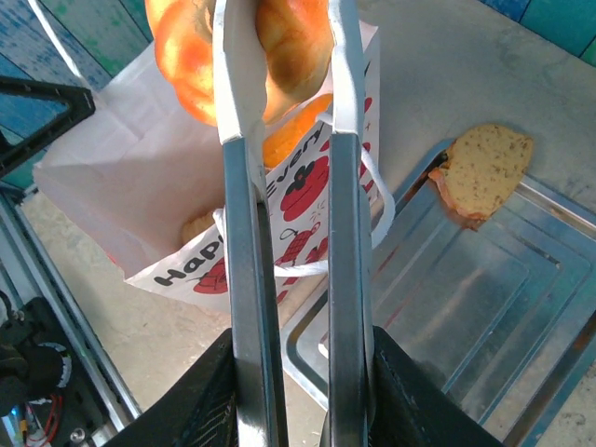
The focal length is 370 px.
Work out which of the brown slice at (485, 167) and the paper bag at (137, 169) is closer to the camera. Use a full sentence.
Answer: Of the brown slice at (485, 167) and the paper bag at (137, 169), the lower depth value goes to the paper bag.
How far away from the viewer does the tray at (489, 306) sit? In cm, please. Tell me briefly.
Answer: The depth of the tray at (489, 306) is 39.9 cm.
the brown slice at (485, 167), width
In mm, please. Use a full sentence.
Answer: Side to side, the width of the brown slice at (485, 167) is about 84 mm.
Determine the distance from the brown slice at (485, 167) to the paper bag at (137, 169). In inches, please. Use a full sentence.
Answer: The real-world distance between the brown slice at (485, 167) and the paper bag at (137, 169) is approximately 14.4 in.
